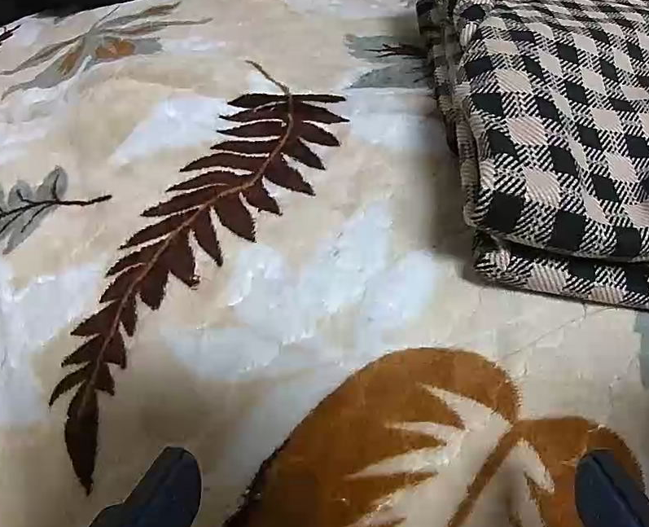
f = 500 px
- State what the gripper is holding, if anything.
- The gripper isn't holding anything.
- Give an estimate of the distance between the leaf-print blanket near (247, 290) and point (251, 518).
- 8.2 centimetres.
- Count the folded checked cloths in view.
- One
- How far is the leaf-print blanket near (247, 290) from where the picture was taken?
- 18.1 centimetres.
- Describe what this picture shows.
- A folded black and pale checked cloth lies on a cream fabric surface patterned with brown, orange and grey leaves, with two dark gripper tips at the bottom edge.
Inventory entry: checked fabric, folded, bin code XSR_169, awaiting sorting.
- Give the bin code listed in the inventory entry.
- XSR_169
